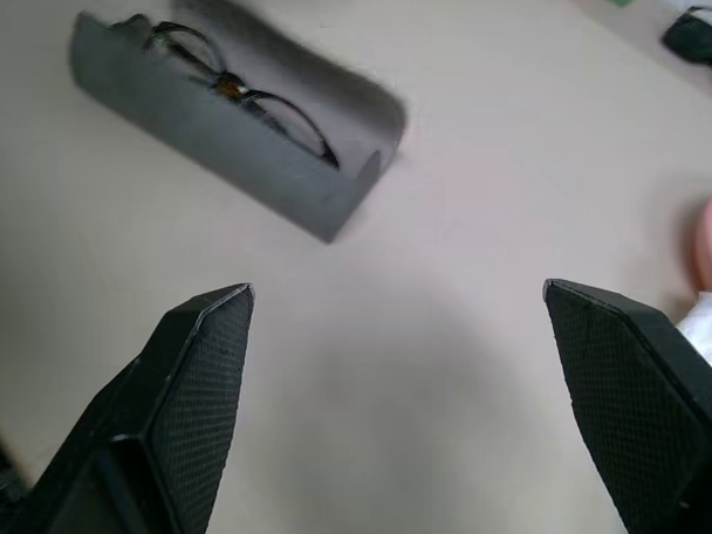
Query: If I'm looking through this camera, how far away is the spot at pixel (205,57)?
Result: 11 inches.
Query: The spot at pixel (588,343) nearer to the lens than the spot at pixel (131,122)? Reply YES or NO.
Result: YES.
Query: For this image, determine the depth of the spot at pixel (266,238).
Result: 9 inches.
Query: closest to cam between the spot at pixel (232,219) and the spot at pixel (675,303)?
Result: The spot at pixel (232,219).
